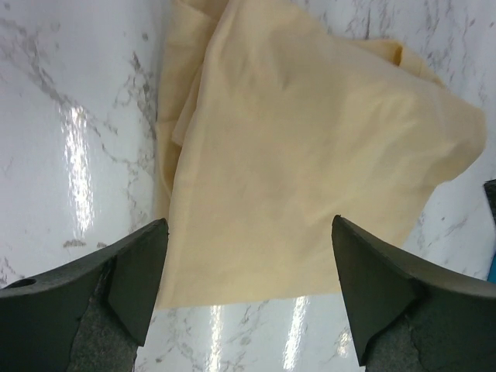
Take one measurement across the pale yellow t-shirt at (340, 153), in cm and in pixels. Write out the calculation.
Physical size ≈ 25.8 cm
Opposite edges: (158, 154), (480, 153)
Size in pixels = √((480 - 158)² + (154 - 153)²) = 322 px
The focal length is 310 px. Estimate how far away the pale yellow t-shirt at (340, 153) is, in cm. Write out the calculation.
Distance = focal length · physical size / size in pixels = 310 · 25.8 / 322 = 24.8 cm
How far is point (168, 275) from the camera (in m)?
0.251
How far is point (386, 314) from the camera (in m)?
0.089
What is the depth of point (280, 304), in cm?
34.3
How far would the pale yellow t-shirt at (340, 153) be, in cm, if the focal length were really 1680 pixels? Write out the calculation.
Distance = focal length · physical size / size in pixels = 1680 · 25.8 / 322 = 134.6 cm
